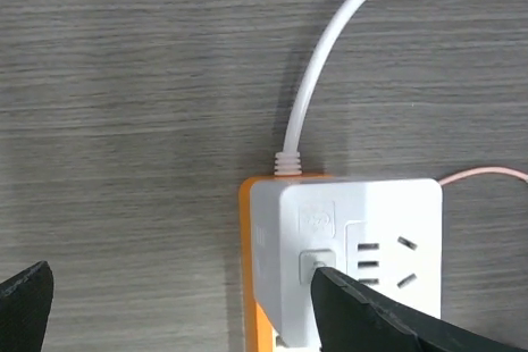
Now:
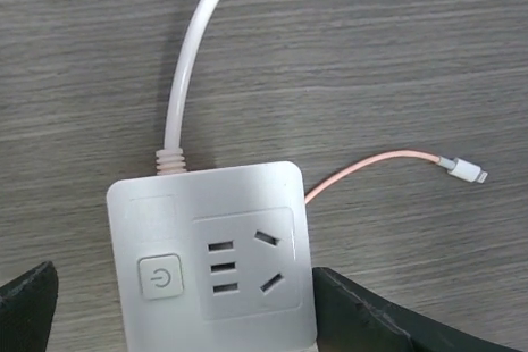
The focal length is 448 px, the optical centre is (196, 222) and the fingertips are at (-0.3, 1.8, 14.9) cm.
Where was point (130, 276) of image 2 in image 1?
[290, 265]
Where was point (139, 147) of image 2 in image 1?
[257, 146]
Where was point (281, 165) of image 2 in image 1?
[425, 182]
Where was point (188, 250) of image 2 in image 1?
[342, 248]
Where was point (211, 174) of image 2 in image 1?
[367, 185]
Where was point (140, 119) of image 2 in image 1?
[260, 122]
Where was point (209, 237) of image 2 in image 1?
[359, 238]
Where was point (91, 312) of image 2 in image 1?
[202, 291]
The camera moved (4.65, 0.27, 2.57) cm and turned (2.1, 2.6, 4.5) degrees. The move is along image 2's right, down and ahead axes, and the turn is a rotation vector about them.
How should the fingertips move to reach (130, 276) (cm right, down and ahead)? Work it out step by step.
Same point in image 1: (290, 265)
Lens distortion: small
With the camera's turn undone = (290, 265) rotated by (-2.1, -2.6, -4.5) degrees = (273, 274)
Disparity in x = 273 - 130 = 143 px
Pixels from centre = 273 - 196 = 77 px
Depth = (focal length × move right - pixels from centre × move ahead) / disparity = (448 × 4.65 - 77 × 2.57) / 143 = (2083.2 - 197.89) / 143 = 1885.31 / 143 = 13.2 cm
Right of the camera = (x - centre x) × depth / focal length = (130 - 196) × 13.2 / 448 = -1.9 cm
Down from the camera = (y - centre y) × depth / focal length = (276 - 222) × 13.2 / 448 = 1.6 cm
From the fingertips = (right, down, depth) - fingertips = (-1.9, 1.6, 13.2) - (-0.3, 1.8, 14.9) = (-1.6, -0.2, -1.7) cm
Between the fingers? maybe
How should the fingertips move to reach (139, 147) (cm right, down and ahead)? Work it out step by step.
Same point in image 1: (257, 146)
Lens distortion: small
With the camera's turn undone = (257, 146) rotated by (-2.1, -2.6, -4.5) degrees = (231, 159)
Disparity in x = 231 - 139 = 92 px
Pixels from centre = 231 - 196 = 35 px
Depth = (focal length × move right - pixels from centre × move ahead) / disparity = (448 × 4.65 - 35 × 2.57) / 92 = (2083.2 - 89.95) / 92 = 1993.25 / 92 = 21.7 cm
Right of the camera = (x - centre x) × depth / focal length = (139 - 196) × 21.7 / 448 = -2.8 cm
Down from the camera = (y - centre y) × depth / focal length = (147 - 222) × 21.7 / 448 = -3.6 cm
From the fingertips = (right, down, depth) - fingertips = (-2.8, -3.6, 21.7) - (-0.3, 1.8, 14.9) = (-2.5, -5.4, 6.8) cm
Between the fingers? no
